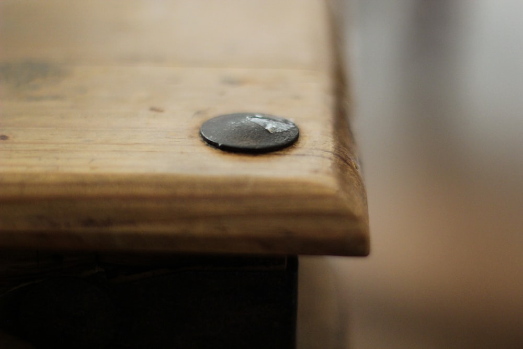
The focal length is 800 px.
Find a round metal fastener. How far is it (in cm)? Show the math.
Pixel: (249, 132)
Opposite edges: (200, 131), (299, 133)
Size in pixels = √((299 − 200)² + (133 − 131)²) = 99 px
Actual size ≈ 2.5 cm
Distance from the camera = focal length × actual size ÷ size in pixels = 800 × 2.5 ÷ 99 = 20.2 cm
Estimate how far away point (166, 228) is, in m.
0.180
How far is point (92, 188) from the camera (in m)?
0.182
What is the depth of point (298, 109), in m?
0.223
